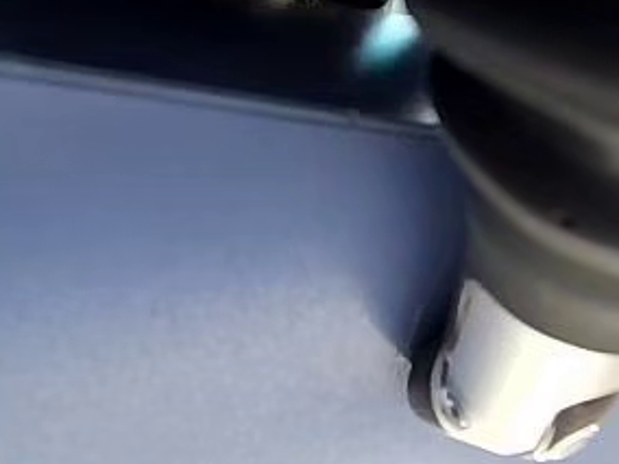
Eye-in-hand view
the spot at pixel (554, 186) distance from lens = 8 centimetres
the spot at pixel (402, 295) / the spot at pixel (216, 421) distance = 4 centimetres
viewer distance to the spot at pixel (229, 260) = 9 centimetres
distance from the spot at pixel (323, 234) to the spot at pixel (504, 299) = 3 centimetres
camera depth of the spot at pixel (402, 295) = 11 centimetres
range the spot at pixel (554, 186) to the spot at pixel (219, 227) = 4 centimetres
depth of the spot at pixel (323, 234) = 9 centimetres
